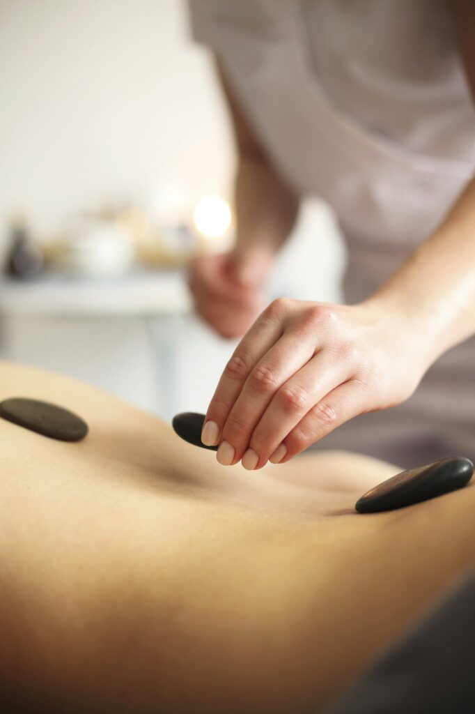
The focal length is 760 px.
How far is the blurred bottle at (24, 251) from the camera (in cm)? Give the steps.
Endpoints: (23, 221), (11, 279)
True size ≈ 19.7 cm
Size in pixels = √((23 - 11)² + (279 - 221)²) = 59 px
Depth = focal length × true size / size in pixels = 760 × 19.7 / 59 = 253.8 cm
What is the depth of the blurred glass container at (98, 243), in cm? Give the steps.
Endpoints: (64, 247), (135, 247)
True size ≈ 23.1 cm
Size in pixels = 135 - 64 = 71 px
Depth = focal length × true size / size in pixels = 760 × 23.1 / 71 = 247.3 cm
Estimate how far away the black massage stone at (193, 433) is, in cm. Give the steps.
Endpoints: (174, 416), (216, 450)
True size ≈ 4.1 cm
Size in pixels = √((216 - 174)² + (450 - 416)²) = 54 px
Depth = focal length × true size / size in pixels = 760 × 4.1 / 54 = 57.7 cm
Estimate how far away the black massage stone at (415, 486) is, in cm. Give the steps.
Endpoints: (355, 505), (474, 468)
True size ≈ 7.1 cm
Size in pixels = √((474 - 355)² + (505 - 468)²) = 125 px
Depth = focal length × true size / size in pixels = 760 × 7.1 / 125 = 43.2 cm
